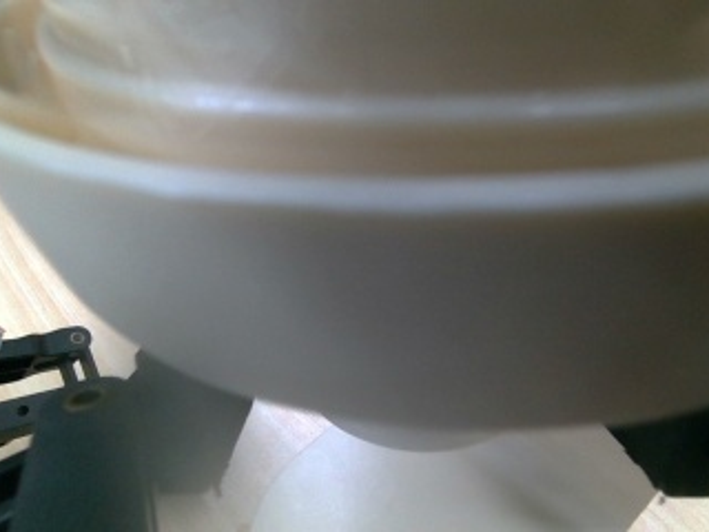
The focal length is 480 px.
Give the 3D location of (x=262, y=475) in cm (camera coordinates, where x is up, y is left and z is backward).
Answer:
(-8.8, 3.8, -20.3)

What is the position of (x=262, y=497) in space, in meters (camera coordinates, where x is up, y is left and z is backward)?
(-0.089, 0.035, -0.185)

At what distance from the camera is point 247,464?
207 millimetres

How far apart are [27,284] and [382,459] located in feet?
0.818

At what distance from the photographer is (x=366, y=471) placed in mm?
191

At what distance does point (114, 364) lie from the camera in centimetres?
25.5

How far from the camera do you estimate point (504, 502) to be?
177 mm

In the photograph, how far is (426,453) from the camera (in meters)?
0.195

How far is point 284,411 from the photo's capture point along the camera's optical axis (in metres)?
0.228

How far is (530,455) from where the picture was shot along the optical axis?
187 millimetres

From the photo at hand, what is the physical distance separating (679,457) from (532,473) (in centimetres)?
12.5

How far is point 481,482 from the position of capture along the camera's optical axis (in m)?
0.183

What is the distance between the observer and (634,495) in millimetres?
179

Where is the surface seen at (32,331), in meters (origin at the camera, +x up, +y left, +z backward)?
(-0.037, 0.180, -0.274)
